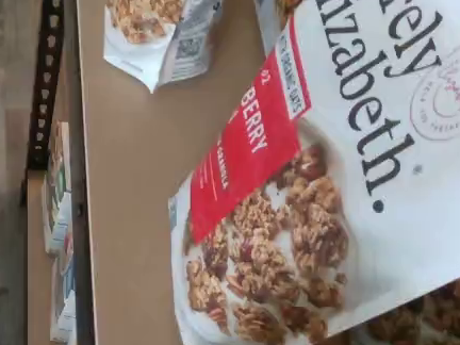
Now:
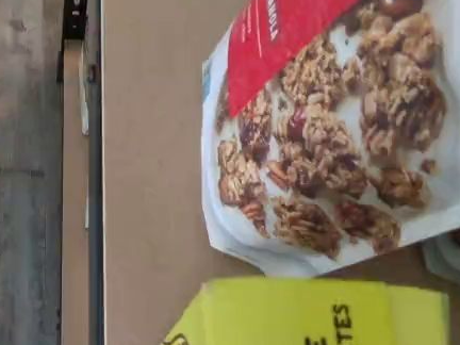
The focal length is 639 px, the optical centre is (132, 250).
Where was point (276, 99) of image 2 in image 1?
[230, 231]
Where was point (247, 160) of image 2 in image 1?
[211, 275]
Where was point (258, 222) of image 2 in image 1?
[221, 323]
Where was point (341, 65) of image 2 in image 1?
[275, 209]
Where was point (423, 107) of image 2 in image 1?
[332, 238]
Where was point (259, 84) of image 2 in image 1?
[216, 220]
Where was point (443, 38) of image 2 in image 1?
[341, 194]
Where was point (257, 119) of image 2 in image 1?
[216, 245]
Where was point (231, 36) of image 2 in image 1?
[192, 184]
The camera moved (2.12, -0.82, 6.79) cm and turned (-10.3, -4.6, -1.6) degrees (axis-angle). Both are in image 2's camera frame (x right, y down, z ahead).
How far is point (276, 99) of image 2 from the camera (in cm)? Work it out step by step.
In image 1: (230, 231)
Lens distortion: small
Without the rotation = (230, 231) rotated by (10.3, 4.6, 1.6) degrees = (288, 116)
Disparity in y = 116 - 99 = 17 px
Pixels from centre = 116 - 250 = -134 px
Depth = (focal length * move down - pixels from centre * move ahead) / disparity = (639 * (-0.82) - (-134) * 6.79) / 17 = (-523.98 - (-909.86)) / 17 = 385.88 / 17 = 22.7 cm
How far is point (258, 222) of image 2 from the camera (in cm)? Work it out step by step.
In image 1: (221, 323)
Lens distortion: small
Without the rotation = (221, 323) rotated by (10.3, 4.6, 1.6) degrees = (273, 211)
Disparity in x = 273 - 258 = 15 px
Pixels from centre = 273 - 132 = 141 px
Depth = (focal length * move right - pixels from centre * move ahead) / disparity = (639 * 2.12 - 141 * 6.79) / 15 = (1354.68 - 957.39) / 15 = 397.29 / 15 = 26.5 cm
